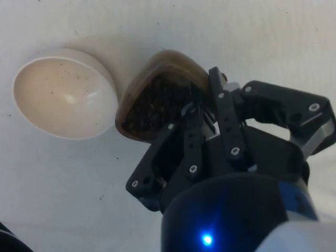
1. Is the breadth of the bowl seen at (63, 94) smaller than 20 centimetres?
Yes.
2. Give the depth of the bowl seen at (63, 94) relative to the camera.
Its depth is about 16.5 inches.
